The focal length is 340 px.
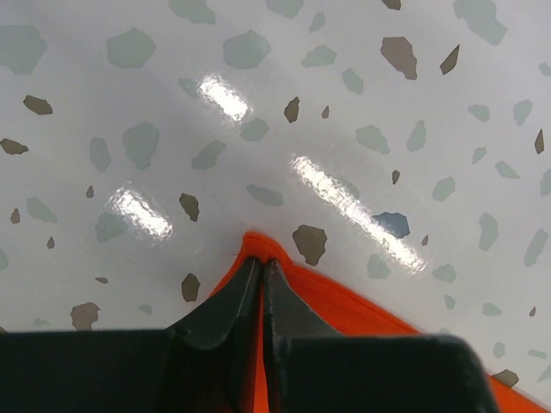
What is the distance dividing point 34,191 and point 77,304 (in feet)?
0.174

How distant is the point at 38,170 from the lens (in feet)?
0.453

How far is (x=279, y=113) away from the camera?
14.1cm

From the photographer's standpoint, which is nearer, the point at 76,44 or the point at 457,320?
the point at 76,44

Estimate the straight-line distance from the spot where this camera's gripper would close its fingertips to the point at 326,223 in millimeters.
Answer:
34

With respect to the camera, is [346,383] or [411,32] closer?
[346,383]

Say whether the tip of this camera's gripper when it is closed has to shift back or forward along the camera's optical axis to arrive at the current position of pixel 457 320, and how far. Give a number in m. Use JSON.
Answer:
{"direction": "forward", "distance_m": 0.018}

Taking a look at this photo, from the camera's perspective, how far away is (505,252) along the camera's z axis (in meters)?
0.161

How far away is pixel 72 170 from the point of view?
13.9 cm

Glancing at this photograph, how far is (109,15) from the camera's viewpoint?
129mm

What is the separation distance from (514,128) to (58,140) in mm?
197

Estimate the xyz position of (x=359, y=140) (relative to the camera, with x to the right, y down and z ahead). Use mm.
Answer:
(34, -30, 145)

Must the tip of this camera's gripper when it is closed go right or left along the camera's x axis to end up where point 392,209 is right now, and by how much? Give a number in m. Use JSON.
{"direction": "right", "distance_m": 0.059}

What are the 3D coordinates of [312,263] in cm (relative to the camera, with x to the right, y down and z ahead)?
(1.5, 2.5, 15.5)

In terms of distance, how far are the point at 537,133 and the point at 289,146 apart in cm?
11.3

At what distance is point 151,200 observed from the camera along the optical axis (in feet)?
0.473

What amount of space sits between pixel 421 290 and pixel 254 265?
8.7cm

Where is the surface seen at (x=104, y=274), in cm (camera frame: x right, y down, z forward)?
(-7.9, 2.9, 14.9)

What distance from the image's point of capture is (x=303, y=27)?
0.442ft

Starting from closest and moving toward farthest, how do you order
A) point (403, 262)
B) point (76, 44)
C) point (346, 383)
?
point (346, 383) < point (76, 44) < point (403, 262)

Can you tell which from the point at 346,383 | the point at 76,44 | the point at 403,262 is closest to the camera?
the point at 346,383

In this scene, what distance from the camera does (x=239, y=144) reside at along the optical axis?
142 millimetres

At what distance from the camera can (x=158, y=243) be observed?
0.148 metres

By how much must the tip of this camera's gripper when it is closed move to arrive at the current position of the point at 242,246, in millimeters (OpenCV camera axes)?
(-9, -8, 2)

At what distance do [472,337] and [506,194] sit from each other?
0.074 metres
